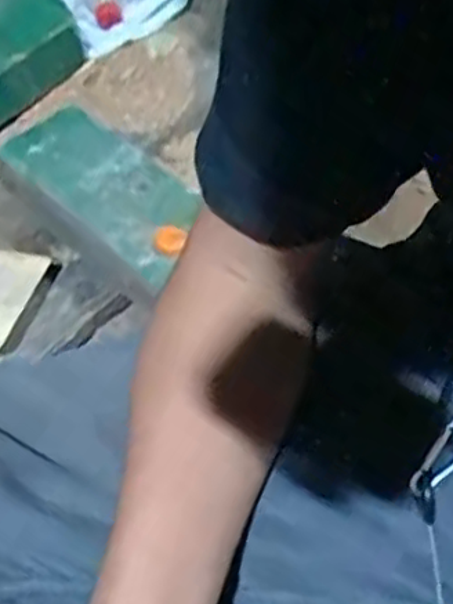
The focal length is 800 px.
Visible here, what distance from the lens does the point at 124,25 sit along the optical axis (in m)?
1.006

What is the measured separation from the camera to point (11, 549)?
0.424 metres

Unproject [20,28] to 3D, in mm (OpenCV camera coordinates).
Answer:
(-227, -300, 921)

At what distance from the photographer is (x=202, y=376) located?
14.88 inches

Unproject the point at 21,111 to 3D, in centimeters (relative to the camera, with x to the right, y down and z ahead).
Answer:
(-22.9, -21.1, 92.4)

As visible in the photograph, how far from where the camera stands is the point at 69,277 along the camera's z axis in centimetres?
76.7

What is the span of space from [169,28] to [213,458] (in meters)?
0.763

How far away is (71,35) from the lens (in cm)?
95.0

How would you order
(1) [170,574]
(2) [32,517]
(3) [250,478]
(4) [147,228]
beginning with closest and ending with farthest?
1. (1) [170,574]
2. (3) [250,478]
3. (2) [32,517]
4. (4) [147,228]

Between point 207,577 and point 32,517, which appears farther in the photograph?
point 32,517

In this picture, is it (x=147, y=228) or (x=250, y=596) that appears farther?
(x=147, y=228)

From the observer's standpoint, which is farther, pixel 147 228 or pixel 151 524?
pixel 147 228

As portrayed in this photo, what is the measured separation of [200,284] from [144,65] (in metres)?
0.646

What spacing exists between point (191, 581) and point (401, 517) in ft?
0.384

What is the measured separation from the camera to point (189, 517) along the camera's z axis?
352mm

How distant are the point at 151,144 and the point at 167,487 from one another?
591mm

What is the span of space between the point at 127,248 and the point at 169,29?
421 mm

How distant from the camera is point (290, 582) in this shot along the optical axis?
0.406 meters

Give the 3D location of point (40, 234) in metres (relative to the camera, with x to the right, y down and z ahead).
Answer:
(-0.181, -0.065, 0.795)

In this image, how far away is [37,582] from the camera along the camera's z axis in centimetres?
42.2

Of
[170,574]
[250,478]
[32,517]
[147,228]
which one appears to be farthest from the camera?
[147,228]

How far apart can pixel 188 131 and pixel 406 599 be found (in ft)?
2.081

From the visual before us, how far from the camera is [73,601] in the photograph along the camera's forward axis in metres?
0.436
